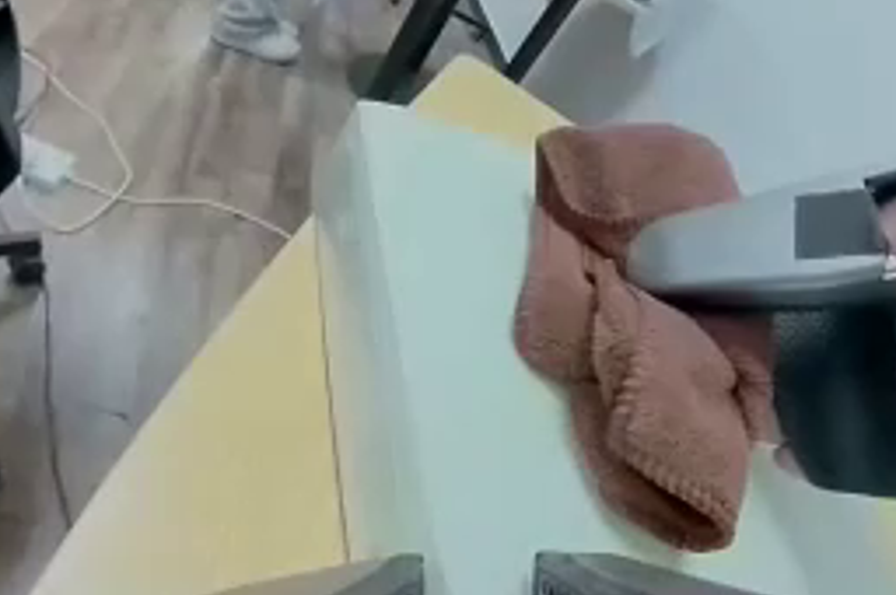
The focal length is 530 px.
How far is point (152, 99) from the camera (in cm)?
118.4
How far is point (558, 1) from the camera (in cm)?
156.9
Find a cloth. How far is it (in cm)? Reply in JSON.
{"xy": [670, 390], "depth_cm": 13.6}
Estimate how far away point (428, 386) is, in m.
0.137
